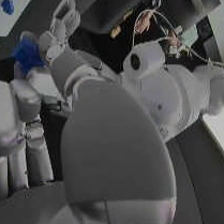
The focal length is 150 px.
Input: Please tell me the depth of the surface at (4, 11) as seen from the camera. (in mm) Use a full sentence.
Output: The camera sees the surface at (4, 11) at a depth of 171 mm.
Input: Say how far the surface at (24, 19) is from the surface at (54, 1). (in mm) Use a full sentence.
Output: A string stretched from the surface at (24, 19) to the surface at (54, 1) would measure 99 mm.
Input: In terms of depth, which comes first from the camera: the surface at (44, 28) or the surface at (24, 19)? Use a full sentence.
Output: Of the surface at (44, 28) and the surface at (24, 19), the camera is closer to the surface at (24, 19).
Input: The surface at (107, 0) is how far from the camera? (in mm) Use a full sentence.
Output: The camera sees the surface at (107, 0) at a depth of 1224 mm.
Input: The surface at (88, 1) — depth? (in mm) Use a full sentence.
Output: The surface at (88, 1) appears at a camera distance of 537 mm.
